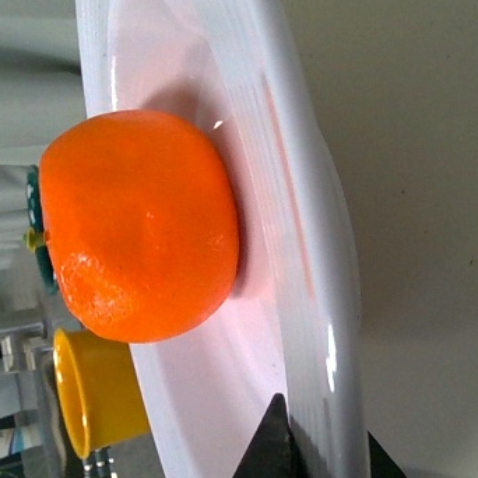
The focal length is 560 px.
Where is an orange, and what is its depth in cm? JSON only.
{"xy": [143, 224], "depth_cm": 14.1}
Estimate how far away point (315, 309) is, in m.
0.063
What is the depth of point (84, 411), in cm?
29.6
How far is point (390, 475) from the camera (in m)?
0.077
